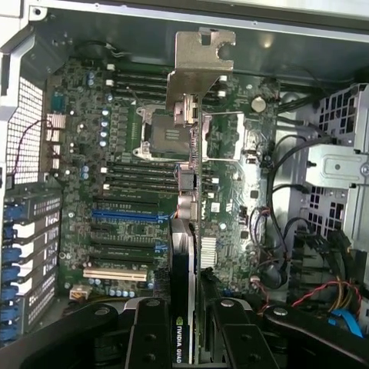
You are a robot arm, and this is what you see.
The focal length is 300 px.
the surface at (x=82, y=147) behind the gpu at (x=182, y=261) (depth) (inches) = 10.4
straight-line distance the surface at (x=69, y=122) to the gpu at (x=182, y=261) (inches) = 12.8
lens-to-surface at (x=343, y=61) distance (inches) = 13.3
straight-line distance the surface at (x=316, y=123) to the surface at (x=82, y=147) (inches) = 13.0
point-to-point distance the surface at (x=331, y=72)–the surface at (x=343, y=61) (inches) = 1.9
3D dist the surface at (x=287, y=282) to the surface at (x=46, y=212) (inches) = 13.0
